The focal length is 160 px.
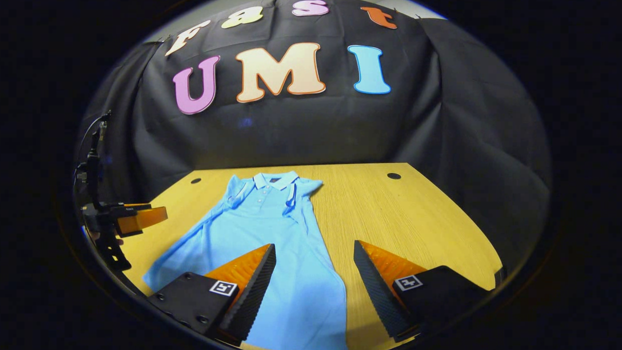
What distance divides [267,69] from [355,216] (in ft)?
2.167

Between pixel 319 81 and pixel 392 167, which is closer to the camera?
pixel 319 81

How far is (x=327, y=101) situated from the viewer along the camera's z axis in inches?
22.03

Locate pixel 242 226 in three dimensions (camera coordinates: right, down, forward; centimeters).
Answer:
(-16.9, 14.2, 35.0)

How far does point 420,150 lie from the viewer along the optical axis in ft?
2.206

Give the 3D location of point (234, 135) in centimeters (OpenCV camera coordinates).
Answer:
(-33.0, -19.3, 61.6)

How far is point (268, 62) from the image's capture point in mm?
468

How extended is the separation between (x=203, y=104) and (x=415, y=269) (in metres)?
0.806

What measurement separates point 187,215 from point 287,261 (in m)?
0.369

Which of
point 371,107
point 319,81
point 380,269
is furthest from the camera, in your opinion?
point 371,107

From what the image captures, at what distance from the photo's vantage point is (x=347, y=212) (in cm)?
38.4

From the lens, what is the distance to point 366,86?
52.8cm

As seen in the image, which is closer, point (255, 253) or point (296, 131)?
point (255, 253)

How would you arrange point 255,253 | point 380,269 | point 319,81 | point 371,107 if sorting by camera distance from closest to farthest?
1. point 380,269
2. point 255,253
3. point 319,81
4. point 371,107

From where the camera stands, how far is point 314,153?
0.672 meters

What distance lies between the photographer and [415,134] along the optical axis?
642mm

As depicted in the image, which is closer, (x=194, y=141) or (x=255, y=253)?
(x=255, y=253)

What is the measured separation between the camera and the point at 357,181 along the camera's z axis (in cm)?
53.4

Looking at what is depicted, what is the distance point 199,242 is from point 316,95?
2.165 ft

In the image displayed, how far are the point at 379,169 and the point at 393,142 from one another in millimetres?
184

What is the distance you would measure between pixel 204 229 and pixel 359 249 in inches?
14.87

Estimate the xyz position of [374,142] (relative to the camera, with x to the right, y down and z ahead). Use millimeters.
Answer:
(277, -164, 650)

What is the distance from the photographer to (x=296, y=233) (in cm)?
33.0
